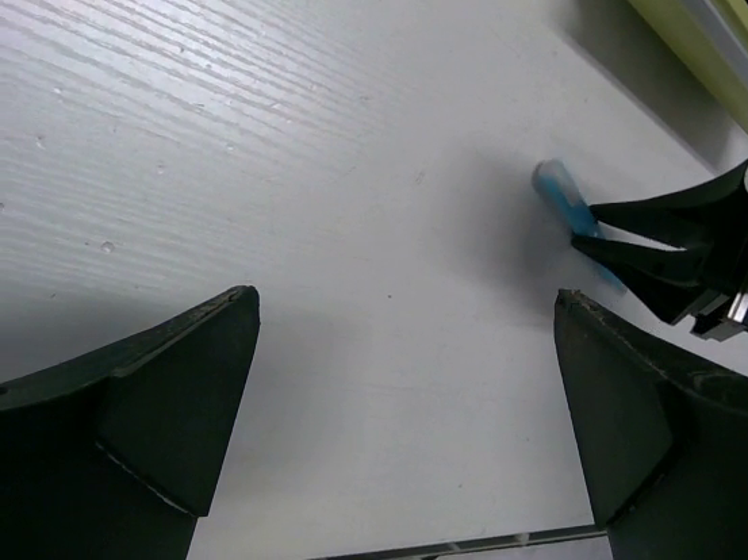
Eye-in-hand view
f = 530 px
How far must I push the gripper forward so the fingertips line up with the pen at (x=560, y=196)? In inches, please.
about 5.9 in
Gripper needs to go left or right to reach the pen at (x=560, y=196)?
right
